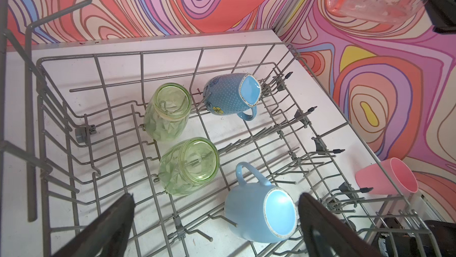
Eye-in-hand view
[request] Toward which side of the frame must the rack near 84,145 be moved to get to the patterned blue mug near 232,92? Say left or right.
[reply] Right.
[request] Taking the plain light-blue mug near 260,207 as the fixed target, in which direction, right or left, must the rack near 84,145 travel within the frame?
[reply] Right.
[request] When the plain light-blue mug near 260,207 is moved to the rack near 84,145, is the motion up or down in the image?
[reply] Up.
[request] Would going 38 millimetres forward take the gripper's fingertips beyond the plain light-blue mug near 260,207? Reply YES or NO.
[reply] NO.
